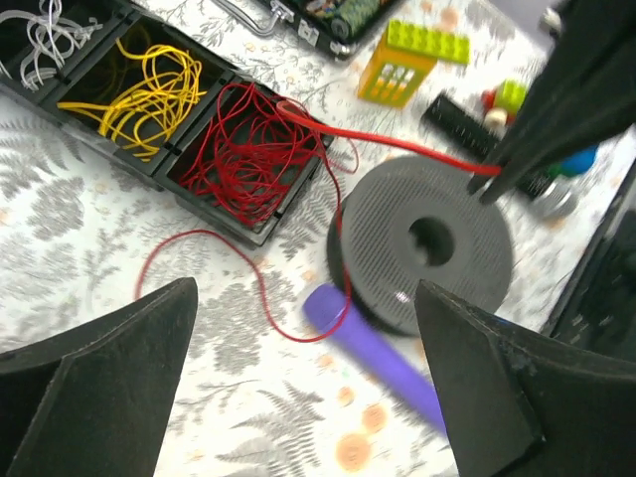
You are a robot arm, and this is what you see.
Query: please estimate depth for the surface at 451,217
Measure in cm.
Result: Approx. 42.3 centimetres
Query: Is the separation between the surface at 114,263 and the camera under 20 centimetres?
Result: Nope
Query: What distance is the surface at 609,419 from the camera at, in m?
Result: Approx. 0.054 metres
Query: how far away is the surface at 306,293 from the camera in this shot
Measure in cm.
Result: Approx. 43.8 centimetres
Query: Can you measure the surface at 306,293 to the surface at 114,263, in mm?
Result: Approx. 206 millimetres
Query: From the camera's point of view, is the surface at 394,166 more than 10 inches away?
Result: Yep
